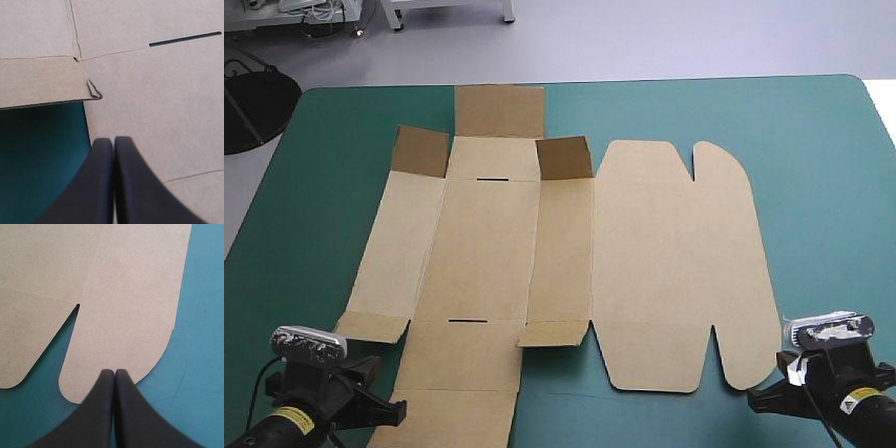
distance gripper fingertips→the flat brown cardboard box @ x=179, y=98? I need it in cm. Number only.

13.2

